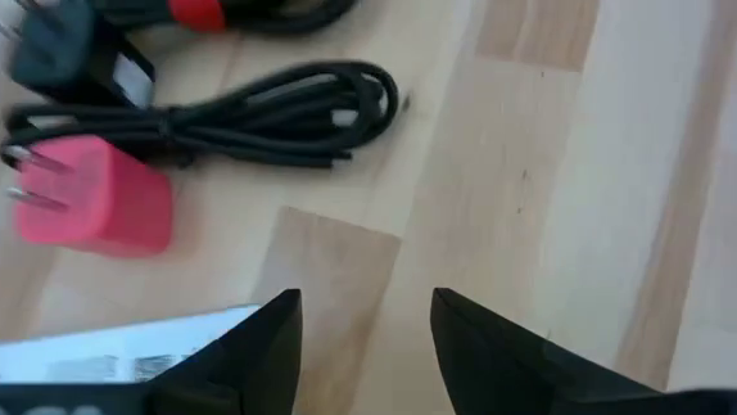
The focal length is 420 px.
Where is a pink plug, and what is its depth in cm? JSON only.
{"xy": [93, 212], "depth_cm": 12.7}
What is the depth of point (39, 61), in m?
0.142
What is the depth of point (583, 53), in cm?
14.1
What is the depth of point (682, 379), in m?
0.118
